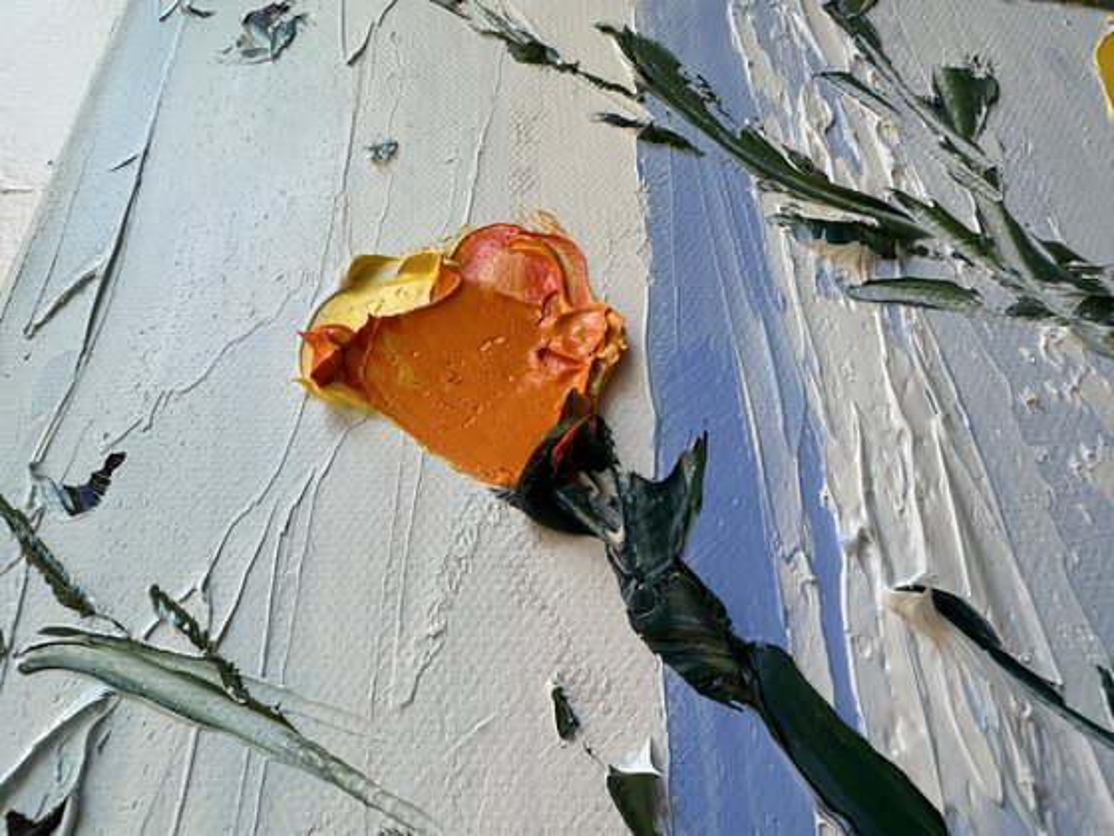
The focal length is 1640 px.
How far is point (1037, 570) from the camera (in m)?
0.15
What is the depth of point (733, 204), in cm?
17.7
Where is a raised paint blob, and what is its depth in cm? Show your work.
Pixel: (468, 343)
Endpoints: (301, 359), (619, 331)
Size in pixels = sqrt((619 - 301)**2 + (359 - 331)**2) = 319 px
Physical size ~ 3.3 cm
Distance from the camera = focal length * physical size / size in pixels = 1640 * 3.3 / 319 = 17.0 cm
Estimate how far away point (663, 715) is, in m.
0.15
